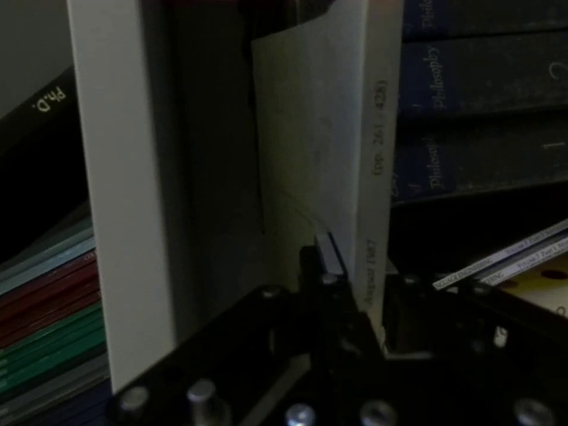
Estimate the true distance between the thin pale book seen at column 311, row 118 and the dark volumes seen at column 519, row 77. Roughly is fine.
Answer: roughly 15 centimetres
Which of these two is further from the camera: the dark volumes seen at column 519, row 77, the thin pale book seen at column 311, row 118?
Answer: The farther one is the dark volumes.
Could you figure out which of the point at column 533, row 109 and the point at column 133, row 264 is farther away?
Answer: The point at column 533, row 109 sits farther back.
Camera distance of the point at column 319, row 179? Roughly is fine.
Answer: It's about 17 centimetres away.
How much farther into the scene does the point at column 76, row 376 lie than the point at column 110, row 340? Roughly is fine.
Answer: Estimated 11 centimetres.
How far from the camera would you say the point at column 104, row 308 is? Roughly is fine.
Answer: It's roughly 15 centimetres from the lens.
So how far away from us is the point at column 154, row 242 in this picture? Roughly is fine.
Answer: About 15 centimetres.
